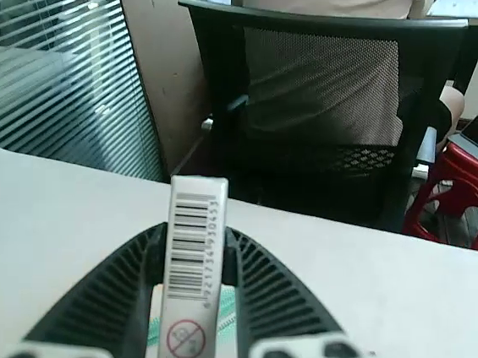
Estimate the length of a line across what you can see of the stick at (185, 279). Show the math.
Real size ≈ 1.8 cm
Opposite edges: (163, 278), (221, 283)
Size in pixels = √((221 − 163)² + (283 − 278)²) = 58 px
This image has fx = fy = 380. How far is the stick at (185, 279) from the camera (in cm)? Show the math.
Distance = focal length × real size ÷ size in pixels = 380 × 1.8 ÷ 58 = 11.8 cm
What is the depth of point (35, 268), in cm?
50.6
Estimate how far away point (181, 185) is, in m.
0.124
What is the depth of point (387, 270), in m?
0.492
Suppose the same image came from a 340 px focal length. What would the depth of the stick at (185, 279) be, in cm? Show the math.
Distance = focal length × real size ÷ size in pixels = 340 × 1.8 ÷ 58 = 10.6 cm
